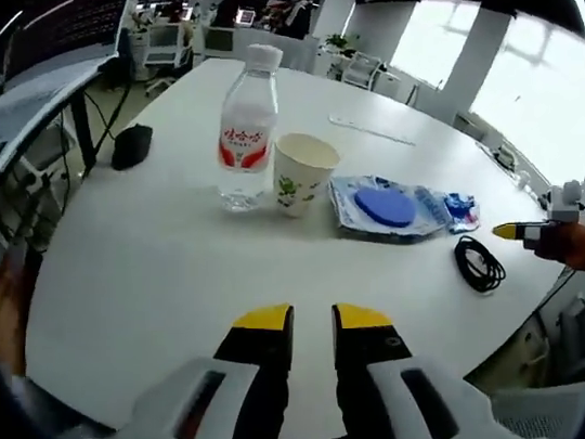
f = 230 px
relative depth the point at column 336, row 133 wrt the point at column 128, row 274 (centimetres): 30.9
real distance the point at column 128, row 274 to the point at column 381, row 36 (centimetres): 549.5
depth at the point at column 250, row 233 (centimetres): 24.6
viewer distance to the point at column 381, row 36 (centimetres): 343.9
real distance the point at column 436, row 356 to the point at column 336, row 133 (centimetres): 46.3
camera-to-point at column 436, row 356 distance (centimetres): 18.0
